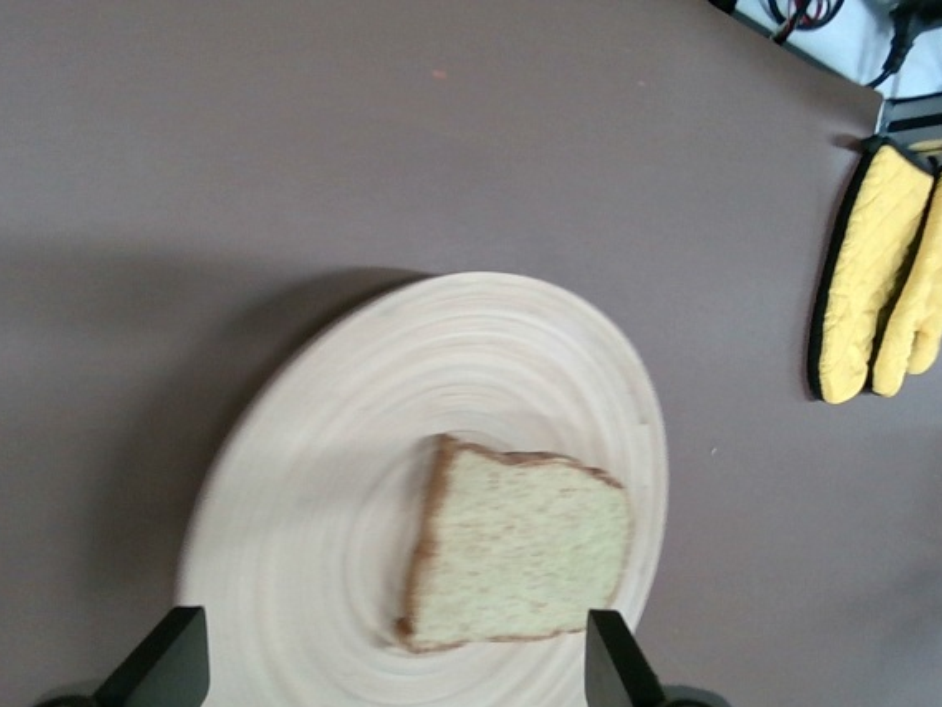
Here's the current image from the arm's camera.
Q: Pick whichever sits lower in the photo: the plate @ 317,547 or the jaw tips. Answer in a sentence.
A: The jaw tips are lower in the photo.
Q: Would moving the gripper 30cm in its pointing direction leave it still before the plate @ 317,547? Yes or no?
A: No.
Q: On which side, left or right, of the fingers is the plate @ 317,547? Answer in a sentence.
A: To center on the plate @ 317,547, the arm must translate left.
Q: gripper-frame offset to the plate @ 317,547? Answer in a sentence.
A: The hand-frame displacement from the fingertips to the plate @ 317,547 is 4.9cm left, 2.0cm down and 14.7cm forward.
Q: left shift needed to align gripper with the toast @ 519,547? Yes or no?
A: No.
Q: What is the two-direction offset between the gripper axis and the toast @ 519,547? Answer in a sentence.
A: The alignment correction needed for the toast @ 519,547 in the gripper frame is 5.7cm right and 3.7cm down.
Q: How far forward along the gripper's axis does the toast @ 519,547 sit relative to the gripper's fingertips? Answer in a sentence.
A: The axial distance from the jaws to the toast @ 519,547 is 20.0cm.
